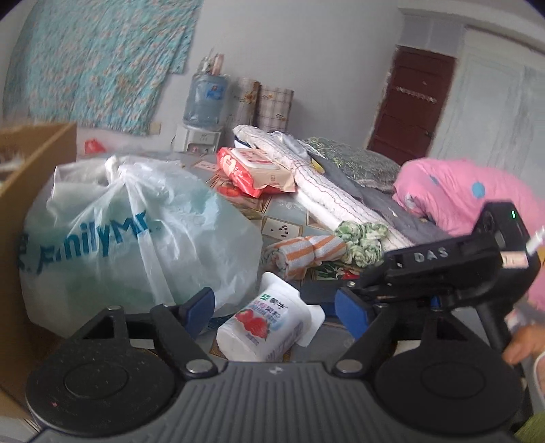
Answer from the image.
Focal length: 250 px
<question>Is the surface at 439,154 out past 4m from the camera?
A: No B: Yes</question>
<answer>A: No</answer>
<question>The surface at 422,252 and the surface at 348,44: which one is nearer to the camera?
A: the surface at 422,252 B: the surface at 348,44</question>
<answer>A: the surface at 422,252</answer>
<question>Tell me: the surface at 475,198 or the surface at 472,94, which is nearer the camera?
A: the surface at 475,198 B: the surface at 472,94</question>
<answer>A: the surface at 475,198</answer>
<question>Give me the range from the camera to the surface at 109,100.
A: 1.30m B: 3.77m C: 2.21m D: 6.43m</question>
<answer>A: 1.30m</answer>
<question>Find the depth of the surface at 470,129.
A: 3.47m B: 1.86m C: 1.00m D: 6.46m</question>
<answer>B: 1.86m</answer>
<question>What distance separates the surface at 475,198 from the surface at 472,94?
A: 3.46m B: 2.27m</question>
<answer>B: 2.27m</answer>
